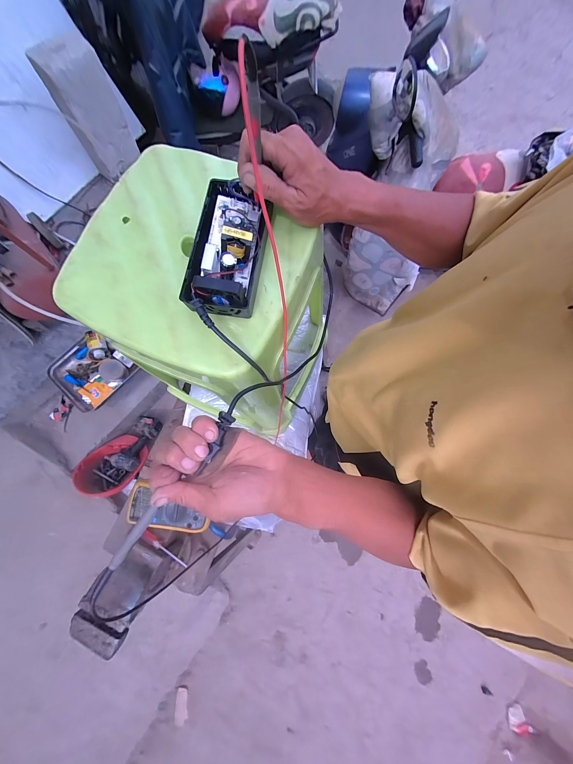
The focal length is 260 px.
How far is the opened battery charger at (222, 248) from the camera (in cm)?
30.0
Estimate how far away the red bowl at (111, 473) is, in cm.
108.0
